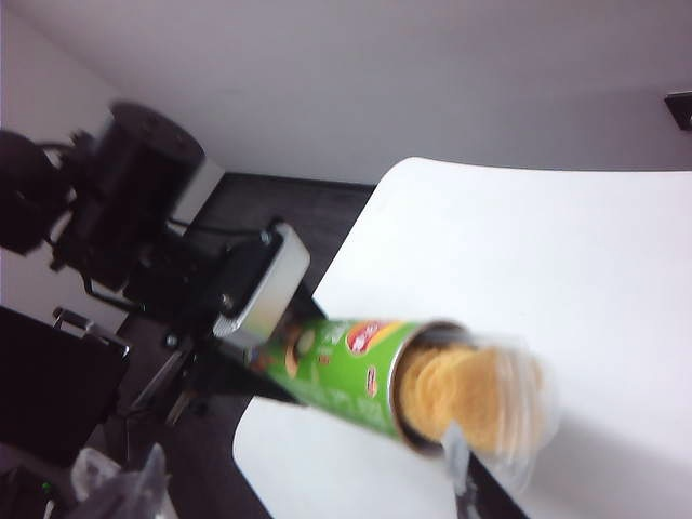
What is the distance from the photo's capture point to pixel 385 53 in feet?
3.71

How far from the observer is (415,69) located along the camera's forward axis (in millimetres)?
1127

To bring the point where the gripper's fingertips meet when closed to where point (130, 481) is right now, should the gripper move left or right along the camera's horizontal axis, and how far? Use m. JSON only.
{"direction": "left", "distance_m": 0.028}

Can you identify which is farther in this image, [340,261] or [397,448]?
[340,261]

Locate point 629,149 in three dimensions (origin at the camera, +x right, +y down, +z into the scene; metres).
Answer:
(0.557, -0.217, 0.991)

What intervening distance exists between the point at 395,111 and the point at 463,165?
811 mm

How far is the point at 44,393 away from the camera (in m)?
1.67

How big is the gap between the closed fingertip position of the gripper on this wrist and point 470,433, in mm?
129

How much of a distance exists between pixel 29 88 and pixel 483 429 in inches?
122.34

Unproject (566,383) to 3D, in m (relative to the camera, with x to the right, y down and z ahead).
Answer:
(0.163, 0.096, 0.378)

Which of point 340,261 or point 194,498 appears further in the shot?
point 194,498

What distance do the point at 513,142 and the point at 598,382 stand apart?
3.081ft

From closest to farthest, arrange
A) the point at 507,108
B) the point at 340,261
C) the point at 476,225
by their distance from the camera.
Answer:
1. the point at 476,225
2. the point at 340,261
3. the point at 507,108

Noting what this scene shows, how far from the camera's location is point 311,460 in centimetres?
52.6

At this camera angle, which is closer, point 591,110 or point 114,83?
point 591,110

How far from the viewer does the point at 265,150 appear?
244.1 cm

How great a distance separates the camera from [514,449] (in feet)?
0.67

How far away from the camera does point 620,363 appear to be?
14.08 inches

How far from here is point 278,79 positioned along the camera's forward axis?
1570mm

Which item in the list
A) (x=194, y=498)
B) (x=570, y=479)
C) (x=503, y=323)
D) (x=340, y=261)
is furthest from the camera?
(x=194, y=498)

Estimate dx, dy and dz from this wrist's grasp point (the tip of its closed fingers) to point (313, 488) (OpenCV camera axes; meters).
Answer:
(-0.031, 0.197, 0.407)

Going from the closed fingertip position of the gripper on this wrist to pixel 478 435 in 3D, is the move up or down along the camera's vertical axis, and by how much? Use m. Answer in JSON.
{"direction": "down", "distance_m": 0.037}

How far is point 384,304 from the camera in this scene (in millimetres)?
579

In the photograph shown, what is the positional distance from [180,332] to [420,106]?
1.08 metres

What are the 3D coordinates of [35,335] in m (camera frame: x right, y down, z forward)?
(-1.058, 0.260, 1.648)

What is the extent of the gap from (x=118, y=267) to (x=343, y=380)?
0.17 meters

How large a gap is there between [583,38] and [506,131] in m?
0.38
